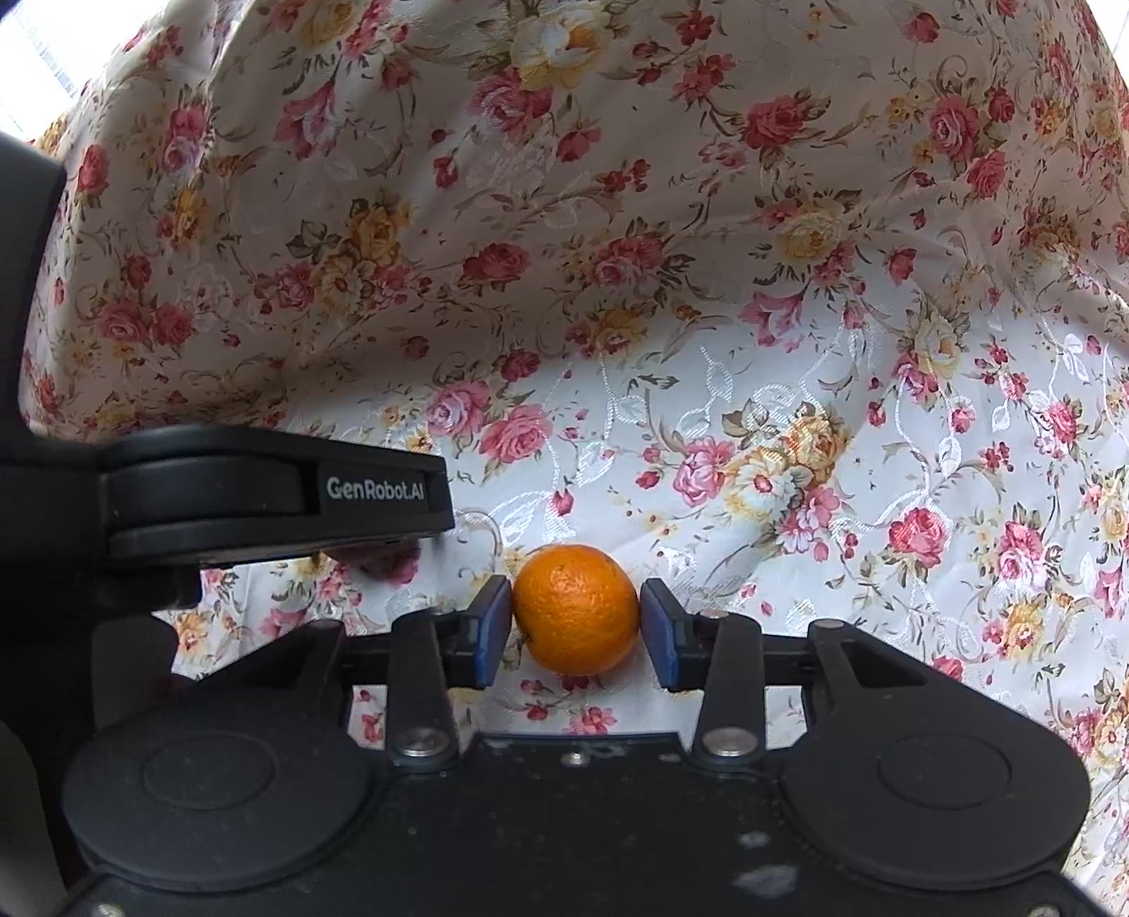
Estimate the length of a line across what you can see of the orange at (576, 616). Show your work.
Real span ≈ 3.6 cm
Opposite edges: (576, 544), (576, 676)
Span in pixels = 676 - 544 = 132 px
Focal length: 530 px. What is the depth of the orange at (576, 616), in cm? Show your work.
Depth = focal length * real span / span in pixels = 530 * 3.6 / 132 = 14.5 cm
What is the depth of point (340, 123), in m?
0.132
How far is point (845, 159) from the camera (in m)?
0.156
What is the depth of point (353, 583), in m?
0.200
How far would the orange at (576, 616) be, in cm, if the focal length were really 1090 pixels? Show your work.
Depth = focal length * real span / span in pixels = 1090 * 3.6 / 132 = 29.7 cm
